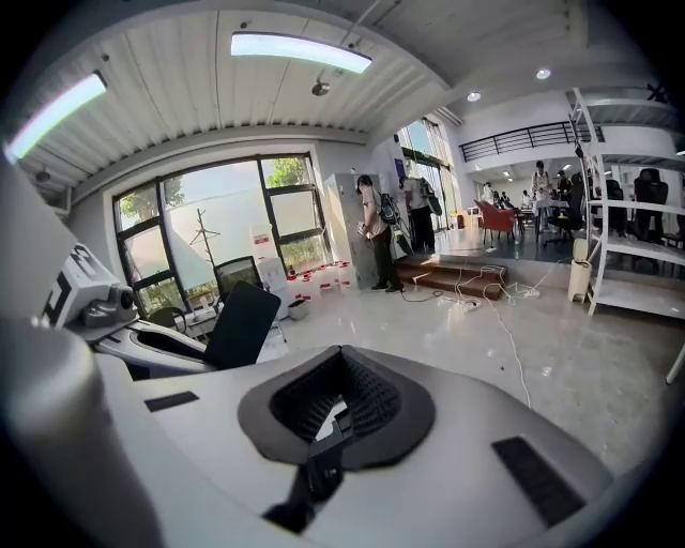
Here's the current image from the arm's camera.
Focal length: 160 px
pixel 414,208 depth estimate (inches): 112
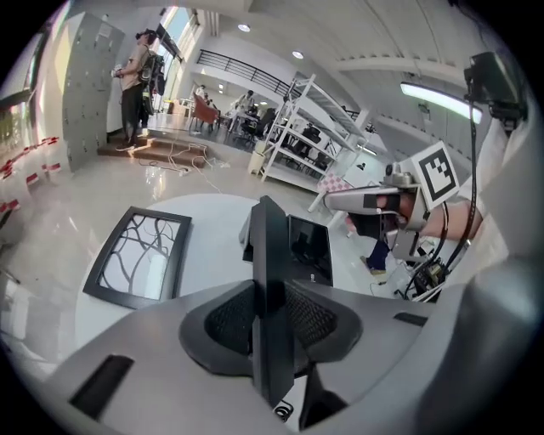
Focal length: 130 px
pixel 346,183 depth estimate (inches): 65
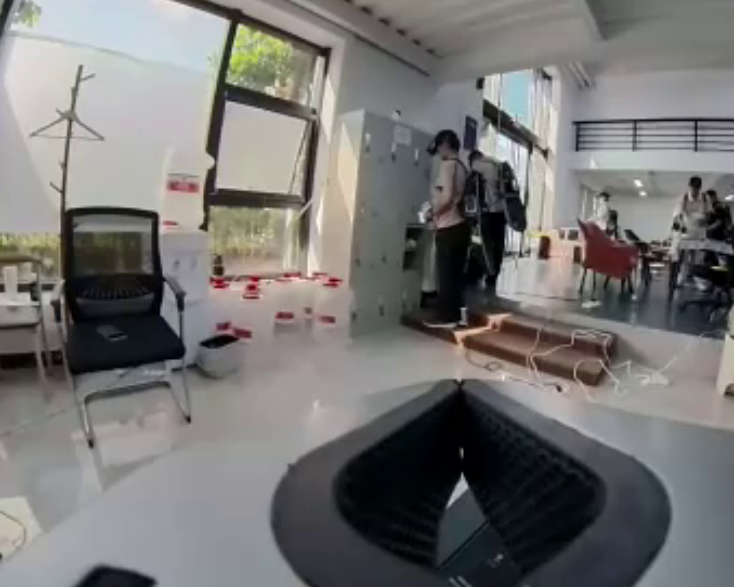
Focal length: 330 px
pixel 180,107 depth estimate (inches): 83
